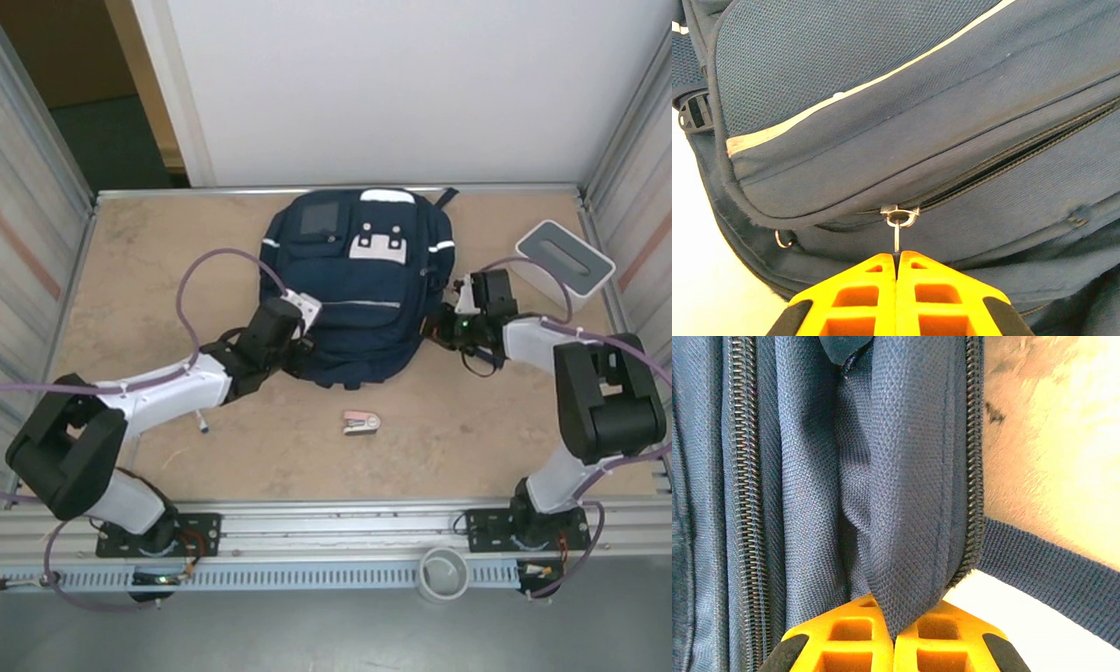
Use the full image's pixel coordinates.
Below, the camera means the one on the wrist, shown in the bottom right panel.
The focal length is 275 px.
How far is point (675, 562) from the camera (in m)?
0.147
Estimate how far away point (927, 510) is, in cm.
6.7
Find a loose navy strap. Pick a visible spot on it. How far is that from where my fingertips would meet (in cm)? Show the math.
Where the fingertips would meet: at (900, 607), depth ≈ 9.4 cm
Loose navy strap: at (1053, 578), depth ≈ 9.4 cm
Forward = object depth - fingertip depth = 9.4 - 9.4 = 0.0 cm
Right of the fingertips ≈ 5.3 cm
Down from the fingertips ≈ -1.0 cm
Total distance = sqrt(forward^2 + right^2 + down^2) = sqrt(0.0^2 + 5.3^2 + (-1.0)^2) = 5.4 cm
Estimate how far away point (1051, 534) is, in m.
0.094
